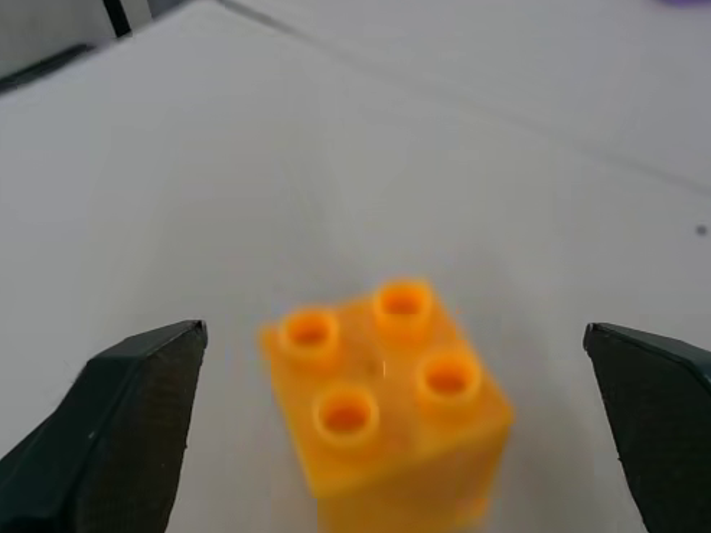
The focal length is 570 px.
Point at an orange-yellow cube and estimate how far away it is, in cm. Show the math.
Pixel: (385, 412)
Edges: (297, 451), (499, 389)
Apparent size = sqrt((499 - 297)^2 + (451 - 389)^2) = 211 px
Actual size ≈ 3.5 cm
Distance = focal length * actual size / apparent size = 570 * 3.5 / 211 = 9.5 cm
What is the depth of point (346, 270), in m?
0.167
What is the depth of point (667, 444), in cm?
7.7
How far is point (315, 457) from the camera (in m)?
0.090
